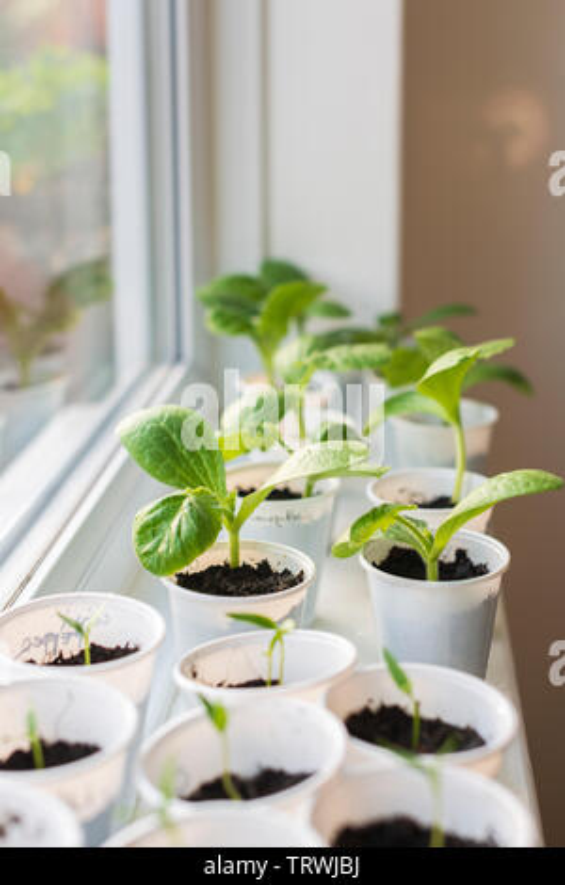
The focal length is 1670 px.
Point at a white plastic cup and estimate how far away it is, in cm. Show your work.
Position in the image: (419, 804)
Edge pixels: (317, 797), (530, 816)
Span in the image = √((530 − 317)² + (816 − 797)²) = 214 px
Actual span ≈ 7.5 cm
Distance from the camera = focal length × actual span ÷ span in the image = 1670 × 7.5 ÷ 214 = 58.5 cm
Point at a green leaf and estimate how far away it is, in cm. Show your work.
Position in the image: (176, 447)
Edge pixels: (127, 418), (225, 479)
Span in the image = √((225 − 127)² + (479 − 418)²) = 115 px
Actual span ≈ 5.2 cm
Distance from the camera = focal length × actual span ÷ span in the image = 1670 × 5.2 ÷ 115 = 75.5 cm
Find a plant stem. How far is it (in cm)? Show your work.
Position in the image: (460, 460)
Edge pixels: (456, 503), (460, 420)
Span in the image = √((460 − 456)² + (503 − 420)²) = 83 px
Actual span ≈ 4.4 cm
Distance from the camera = focal length × actual span ÷ span in the image = 1670 × 4.4 ÷ 83 = 88.5 cm
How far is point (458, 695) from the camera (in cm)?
65.1
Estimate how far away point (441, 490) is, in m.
0.909
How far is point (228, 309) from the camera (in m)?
1.061
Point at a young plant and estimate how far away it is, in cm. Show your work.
Position in the image: (208, 484)
Edge pixels: (136, 516), (385, 469)
Span in the image = √((385 − 136)² + (516 − 469)²) = 253 px
Actual span ≈ 11.3 cm
Distance from the camera = focal length × actual span ÷ span in the image = 1670 × 11.3 ÷ 253 = 74.6 cm
